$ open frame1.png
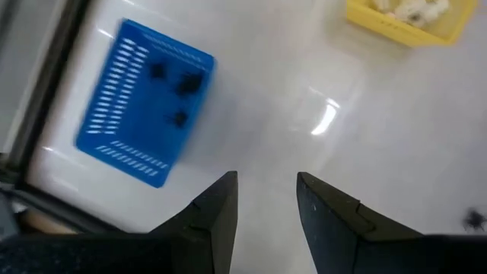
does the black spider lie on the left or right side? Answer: right
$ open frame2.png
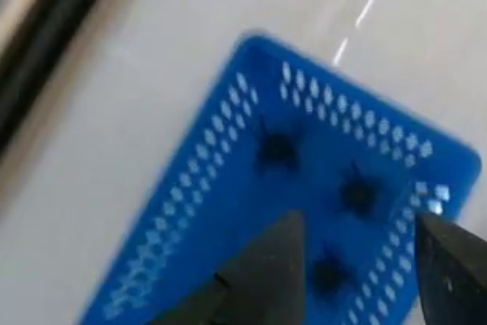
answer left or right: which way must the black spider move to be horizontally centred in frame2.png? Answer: left
